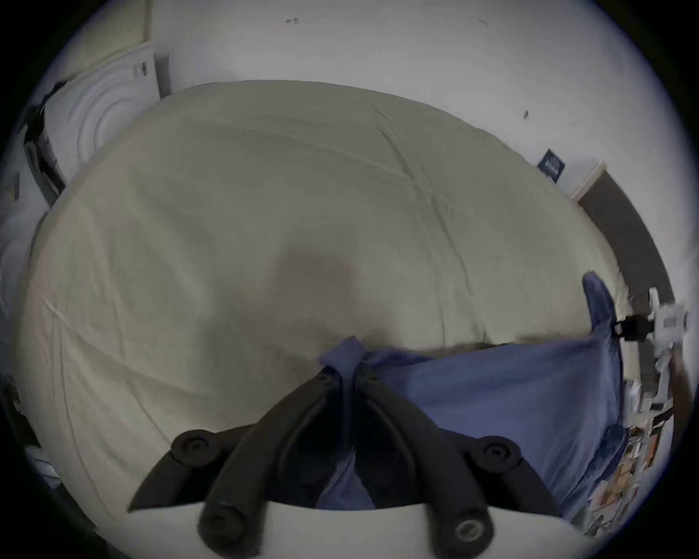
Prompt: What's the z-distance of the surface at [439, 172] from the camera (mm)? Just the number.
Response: 227

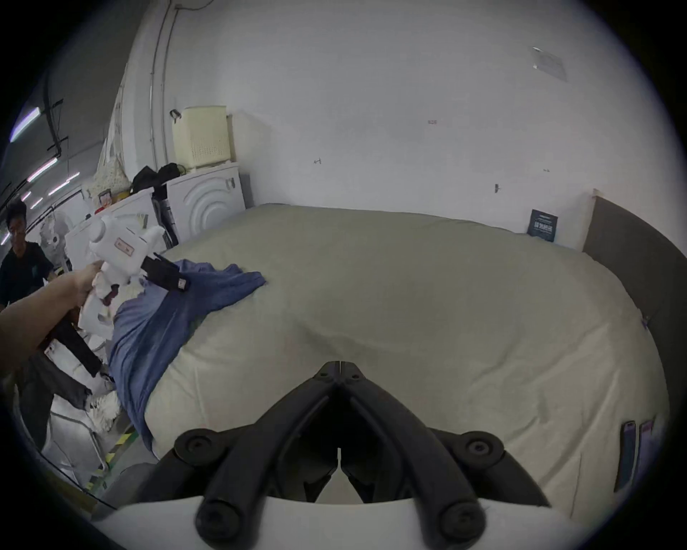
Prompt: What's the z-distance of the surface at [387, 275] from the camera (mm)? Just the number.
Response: 462

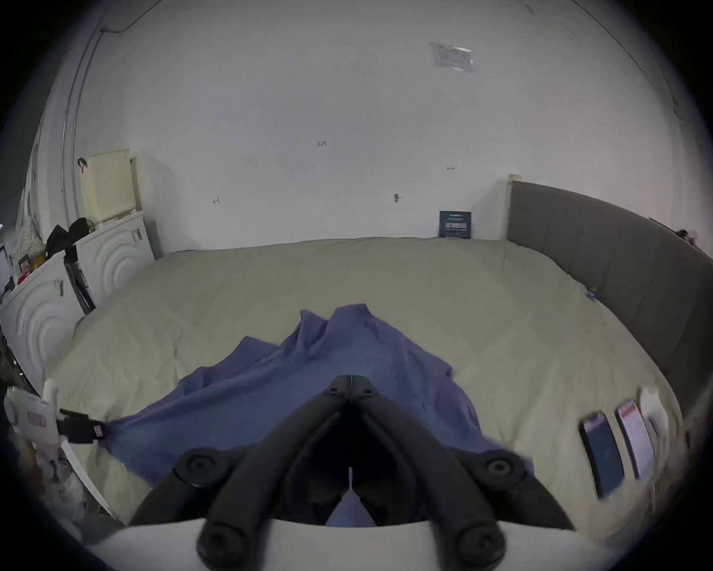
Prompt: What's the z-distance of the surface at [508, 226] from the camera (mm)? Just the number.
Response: 881

